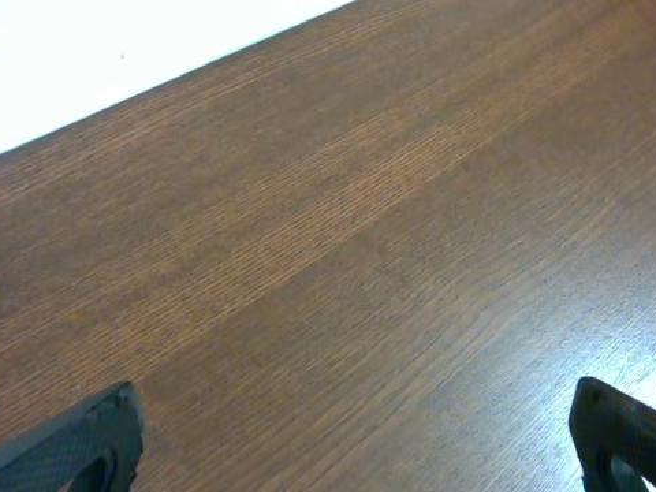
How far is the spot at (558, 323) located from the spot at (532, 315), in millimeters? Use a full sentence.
From the spot at (558, 323) to the spot at (532, 315) it is 20 mm.
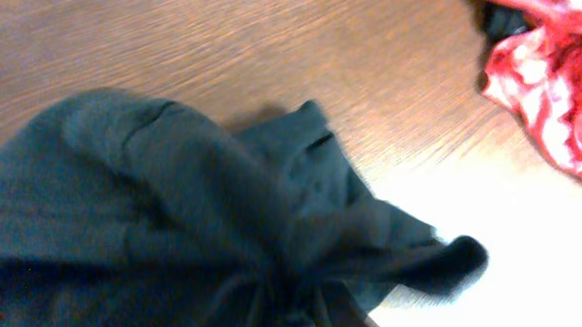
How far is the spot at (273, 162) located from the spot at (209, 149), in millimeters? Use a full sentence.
From the spot at (273, 162) to the spot at (209, 149) it is 46 mm.
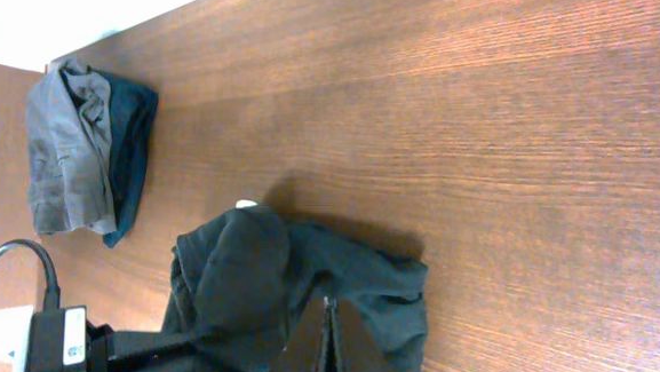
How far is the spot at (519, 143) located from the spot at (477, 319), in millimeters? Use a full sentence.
From the spot at (519, 143) to the spot at (477, 319) it is 137 mm.
